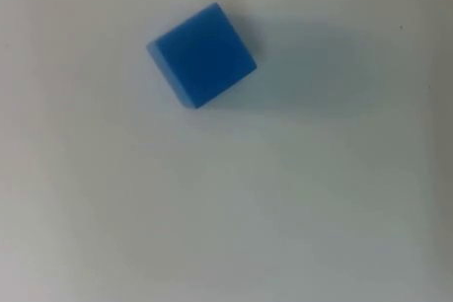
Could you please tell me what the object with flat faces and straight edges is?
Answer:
A blue cube.
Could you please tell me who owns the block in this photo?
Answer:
I'm afraid the photo can't tell me who owns the block.
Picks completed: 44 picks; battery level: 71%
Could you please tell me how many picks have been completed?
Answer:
44 picks.
Would the small blue cube at (201, 55) go between two walls 0.05 m apart?
Answer:
yes
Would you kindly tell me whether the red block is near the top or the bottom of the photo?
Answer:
The block is blue, not red; it's near the top.
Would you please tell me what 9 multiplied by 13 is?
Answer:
9 multiplied by 13 is 117.
